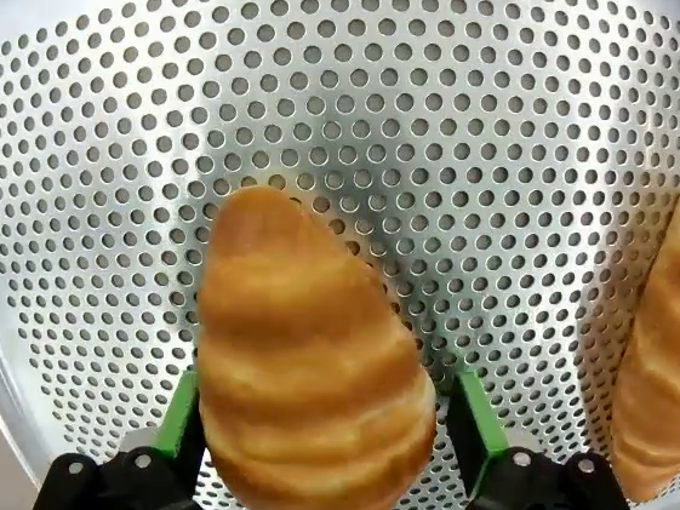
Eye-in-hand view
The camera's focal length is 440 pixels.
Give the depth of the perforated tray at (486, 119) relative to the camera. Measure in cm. 11.6
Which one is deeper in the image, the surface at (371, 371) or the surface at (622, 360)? surface at (622, 360)
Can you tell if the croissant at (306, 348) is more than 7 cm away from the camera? yes
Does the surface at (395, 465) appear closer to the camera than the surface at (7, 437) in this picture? yes
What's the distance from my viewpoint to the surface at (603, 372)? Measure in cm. 15.0
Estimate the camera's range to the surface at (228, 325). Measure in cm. 10.0
